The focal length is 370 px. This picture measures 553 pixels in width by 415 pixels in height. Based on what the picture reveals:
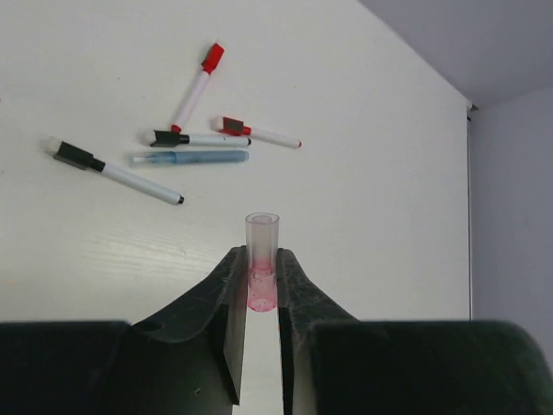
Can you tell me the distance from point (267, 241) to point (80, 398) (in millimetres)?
112

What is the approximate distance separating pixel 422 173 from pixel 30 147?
54.1 cm

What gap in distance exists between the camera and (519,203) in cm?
69.0

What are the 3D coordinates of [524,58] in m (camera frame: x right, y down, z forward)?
(0.423, -0.254, 0.626)

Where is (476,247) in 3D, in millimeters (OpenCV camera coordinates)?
(402, 80, 732)

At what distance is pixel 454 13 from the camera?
552 mm

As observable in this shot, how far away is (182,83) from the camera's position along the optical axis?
346mm

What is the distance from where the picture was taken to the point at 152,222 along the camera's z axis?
31.1cm

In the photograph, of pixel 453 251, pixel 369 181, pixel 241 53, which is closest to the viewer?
pixel 241 53

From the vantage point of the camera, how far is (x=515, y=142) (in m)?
0.721

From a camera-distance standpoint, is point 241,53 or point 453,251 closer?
point 241,53

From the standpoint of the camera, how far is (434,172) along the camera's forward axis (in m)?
0.629

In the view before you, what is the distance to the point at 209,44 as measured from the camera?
0.371m

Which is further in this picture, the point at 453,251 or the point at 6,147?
the point at 453,251

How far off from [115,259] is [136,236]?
0.081 ft

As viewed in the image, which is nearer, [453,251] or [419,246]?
[419,246]

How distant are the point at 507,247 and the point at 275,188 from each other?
534mm

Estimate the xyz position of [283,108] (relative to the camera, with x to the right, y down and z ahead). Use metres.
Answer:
(0.007, -0.113, 0.422)

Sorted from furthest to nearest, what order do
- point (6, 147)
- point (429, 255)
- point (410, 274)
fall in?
point (429, 255), point (410, 274), point (6, 147)

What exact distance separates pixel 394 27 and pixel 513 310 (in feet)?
1.762

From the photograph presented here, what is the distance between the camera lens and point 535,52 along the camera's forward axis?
1.996 feet

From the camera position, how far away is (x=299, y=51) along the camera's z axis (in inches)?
17.77

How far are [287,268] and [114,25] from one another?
11.68 inches
